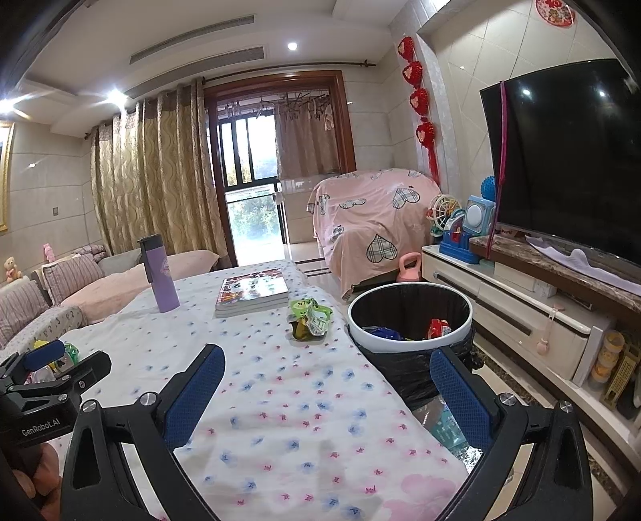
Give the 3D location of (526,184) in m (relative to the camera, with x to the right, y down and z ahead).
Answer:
(0.885, -0.398, 0.762)

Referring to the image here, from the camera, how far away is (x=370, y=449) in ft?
0.59

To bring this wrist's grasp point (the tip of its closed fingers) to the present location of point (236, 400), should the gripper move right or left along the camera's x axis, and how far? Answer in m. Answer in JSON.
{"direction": "left", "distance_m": 0.109}

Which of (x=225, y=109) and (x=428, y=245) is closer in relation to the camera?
(x=428, y=245)

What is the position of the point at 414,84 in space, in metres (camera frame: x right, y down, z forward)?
(0.664, -1.417, 1.343)

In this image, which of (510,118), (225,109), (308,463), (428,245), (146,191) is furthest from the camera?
(225,109)

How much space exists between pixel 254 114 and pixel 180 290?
3519mm

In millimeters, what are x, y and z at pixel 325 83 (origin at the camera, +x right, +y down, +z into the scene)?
(-8, -2135, 2139)

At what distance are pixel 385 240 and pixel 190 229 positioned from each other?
185.1 centimetres

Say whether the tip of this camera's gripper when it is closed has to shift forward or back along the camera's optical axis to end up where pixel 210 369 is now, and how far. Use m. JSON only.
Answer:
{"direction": "back", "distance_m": 0.041}

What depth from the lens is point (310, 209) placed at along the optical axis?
2.37 m

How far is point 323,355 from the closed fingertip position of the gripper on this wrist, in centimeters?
20.9

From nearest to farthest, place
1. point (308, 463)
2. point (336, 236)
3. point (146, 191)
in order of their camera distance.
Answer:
1. point (308, 463)
2. point (336, 236)
3. point (146, 191)

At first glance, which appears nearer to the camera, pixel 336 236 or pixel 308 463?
pixel 308 463

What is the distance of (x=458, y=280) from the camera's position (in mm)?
1126

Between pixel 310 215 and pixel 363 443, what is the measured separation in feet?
12.24

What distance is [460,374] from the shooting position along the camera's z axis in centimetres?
7.8

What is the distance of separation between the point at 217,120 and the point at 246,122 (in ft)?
4.70

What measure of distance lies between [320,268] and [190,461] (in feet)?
7.57

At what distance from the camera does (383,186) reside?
69.62 inches

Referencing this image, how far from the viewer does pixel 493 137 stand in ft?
2.72

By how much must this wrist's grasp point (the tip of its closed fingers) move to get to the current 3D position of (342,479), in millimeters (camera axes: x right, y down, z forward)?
(13, 136, 25)

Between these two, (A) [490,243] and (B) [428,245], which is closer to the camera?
(A) [490,243]

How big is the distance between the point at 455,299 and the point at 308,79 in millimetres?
2714

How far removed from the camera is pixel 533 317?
0.65m

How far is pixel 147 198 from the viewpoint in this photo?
199.6 cm

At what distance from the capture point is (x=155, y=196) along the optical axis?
200.3 cm
